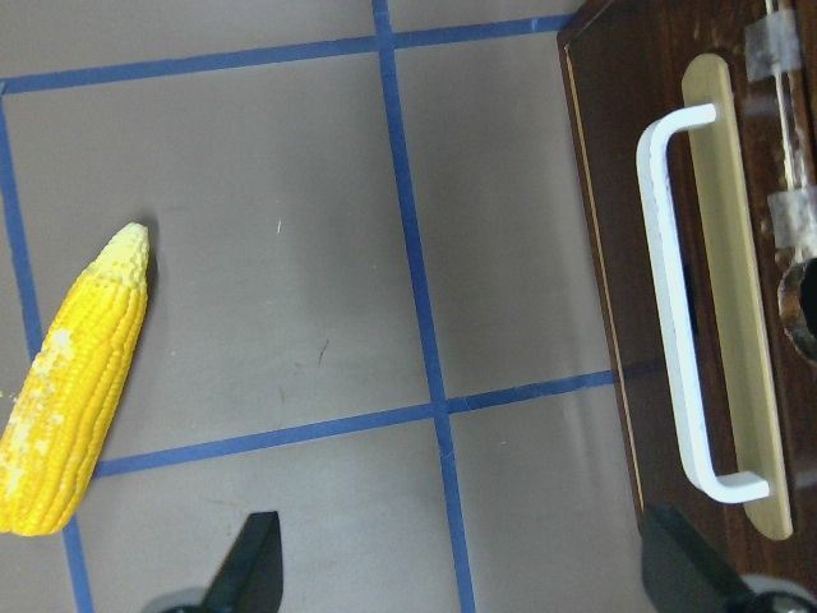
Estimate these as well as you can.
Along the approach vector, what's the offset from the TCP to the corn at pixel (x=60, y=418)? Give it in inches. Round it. 6in from the fingertips.
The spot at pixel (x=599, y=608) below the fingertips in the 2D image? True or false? True.
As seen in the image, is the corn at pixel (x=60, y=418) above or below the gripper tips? The corn at pixel (x=60, y=418) appears above the gripper tips in the image.
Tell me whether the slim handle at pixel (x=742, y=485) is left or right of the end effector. The slim handle at pixel (x=742, y=485)? right.
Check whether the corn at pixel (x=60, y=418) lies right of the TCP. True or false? False.
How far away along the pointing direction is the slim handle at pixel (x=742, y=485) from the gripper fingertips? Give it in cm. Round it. 9cm ahead.
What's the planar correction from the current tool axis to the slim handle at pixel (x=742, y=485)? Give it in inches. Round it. It's 5in to the right and 1in down in the gripper's frame.
